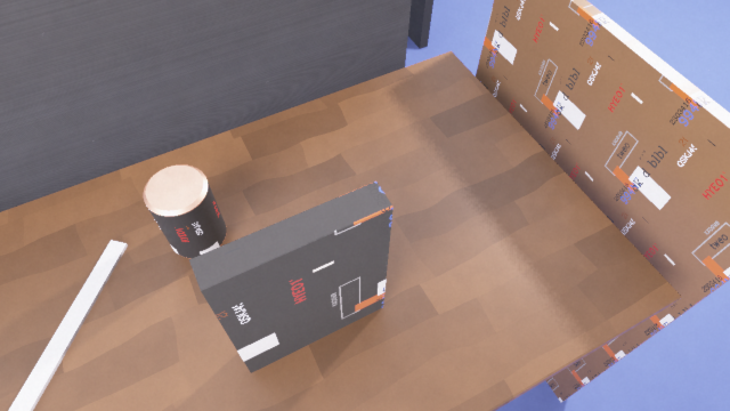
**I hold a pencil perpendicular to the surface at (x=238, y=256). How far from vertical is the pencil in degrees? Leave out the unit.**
0

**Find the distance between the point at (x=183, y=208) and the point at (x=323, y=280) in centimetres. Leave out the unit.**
20.1

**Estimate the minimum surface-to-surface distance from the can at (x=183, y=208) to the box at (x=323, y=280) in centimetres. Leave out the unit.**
13.6

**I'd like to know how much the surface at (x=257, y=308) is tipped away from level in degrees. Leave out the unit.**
90

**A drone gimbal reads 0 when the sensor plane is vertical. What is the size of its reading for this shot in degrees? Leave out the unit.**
56

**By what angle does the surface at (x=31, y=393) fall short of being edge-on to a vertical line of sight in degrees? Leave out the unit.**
89

